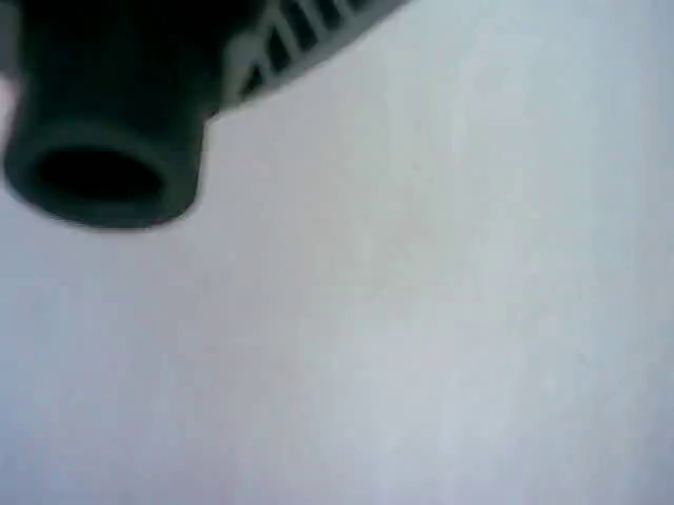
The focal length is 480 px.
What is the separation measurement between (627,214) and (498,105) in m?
0.07

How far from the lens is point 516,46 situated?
0.20 meters

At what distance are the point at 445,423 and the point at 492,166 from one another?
0.11 meters

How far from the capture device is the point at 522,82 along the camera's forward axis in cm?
20.3

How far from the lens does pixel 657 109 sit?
186 millimetres

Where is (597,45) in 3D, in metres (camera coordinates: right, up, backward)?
(0.108, 0.081, -0.194)

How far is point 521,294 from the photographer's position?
199 mm

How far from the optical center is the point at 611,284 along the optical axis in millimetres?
189

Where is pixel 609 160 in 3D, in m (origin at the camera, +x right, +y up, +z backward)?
(0.111, 0.034, -0.191)

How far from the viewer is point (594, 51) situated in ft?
0.64

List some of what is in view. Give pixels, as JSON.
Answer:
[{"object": "sleeve", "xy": [104, 136]}]

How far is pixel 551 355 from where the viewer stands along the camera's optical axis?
0.640 ft

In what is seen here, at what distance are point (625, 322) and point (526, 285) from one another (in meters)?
0.04

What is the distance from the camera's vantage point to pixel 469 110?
0.687 feet

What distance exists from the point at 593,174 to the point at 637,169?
0.02 meters
